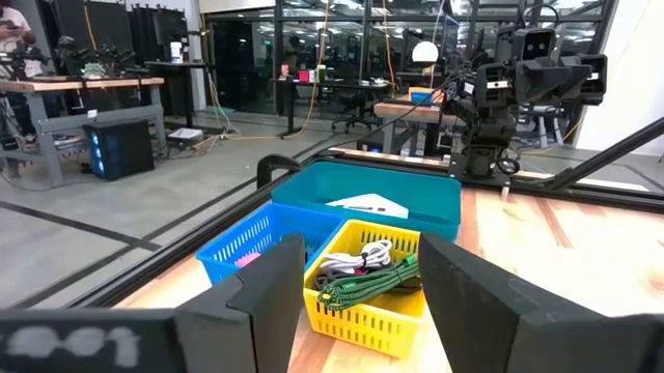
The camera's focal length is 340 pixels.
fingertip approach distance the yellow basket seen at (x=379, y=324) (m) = 0.126
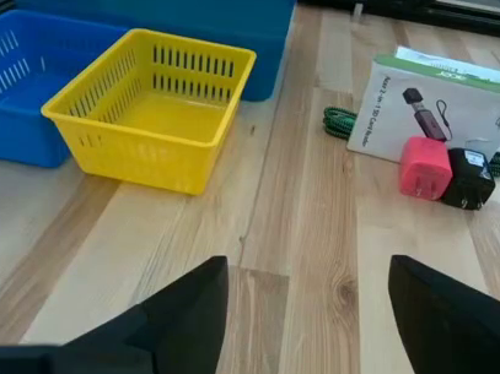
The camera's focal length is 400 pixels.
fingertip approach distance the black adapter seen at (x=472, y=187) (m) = 0.188
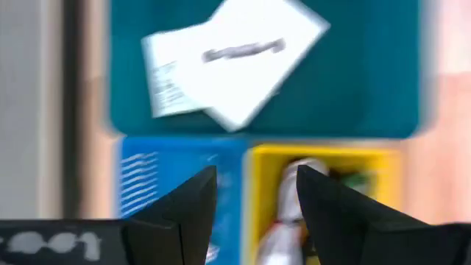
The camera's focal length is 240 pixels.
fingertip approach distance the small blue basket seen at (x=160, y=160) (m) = 0.134
